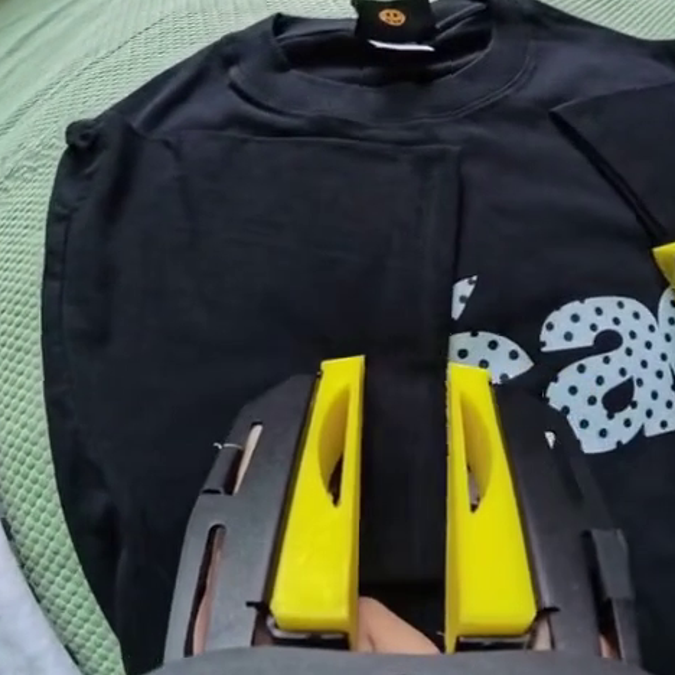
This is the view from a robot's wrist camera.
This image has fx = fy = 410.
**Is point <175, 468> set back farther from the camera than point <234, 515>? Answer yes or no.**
yes

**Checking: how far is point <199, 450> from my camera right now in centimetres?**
The camera is 17.0 centimeters from point <199, 450>.

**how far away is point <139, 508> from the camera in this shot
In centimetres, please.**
I'd say 16.4 centimeters.

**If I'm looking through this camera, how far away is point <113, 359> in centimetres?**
The depth is 18.7 centimeters.

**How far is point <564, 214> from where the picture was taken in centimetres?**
The camera is 17.9 centimeters from point <564, 214>.

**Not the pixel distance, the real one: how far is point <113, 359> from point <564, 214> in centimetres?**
roughly 23.4 centimeters

